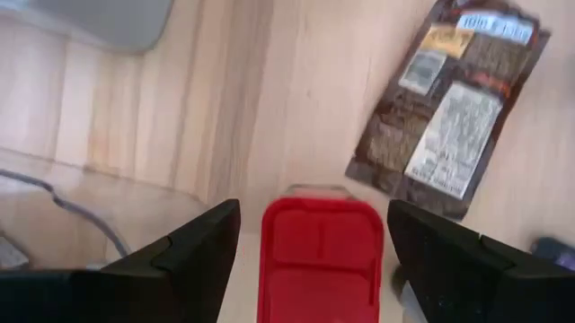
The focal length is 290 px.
[INFO] distance camera to point (468, 40): 16.4 cm
[INFO] more remote of point (177, 250) and point (19, 255): point (19, 255)
[INFO] point (431, 88) distance from viewpoint: 17.7 cm
[INFO] point (473, 260) or point (453, 208) nearer camera: point (473, 260)
[INFO] point (461, 170) observed depth: 18.4 cm
[INFO] point (473, 260) distance from point (177, 250): 6.7 cm
